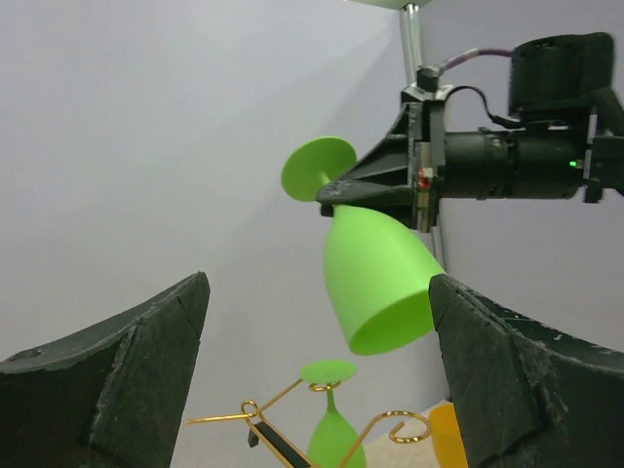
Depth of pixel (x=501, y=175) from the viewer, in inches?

11.9 inches from the camera.

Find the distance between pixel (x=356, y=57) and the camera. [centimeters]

Looks like 84.8 centimeters.

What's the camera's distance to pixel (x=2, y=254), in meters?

0.509 meters.

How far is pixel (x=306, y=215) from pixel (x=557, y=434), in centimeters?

Around 70.4 centimeters, point to point.

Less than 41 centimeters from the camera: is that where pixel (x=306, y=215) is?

No.

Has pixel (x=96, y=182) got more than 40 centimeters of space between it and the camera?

Yes.

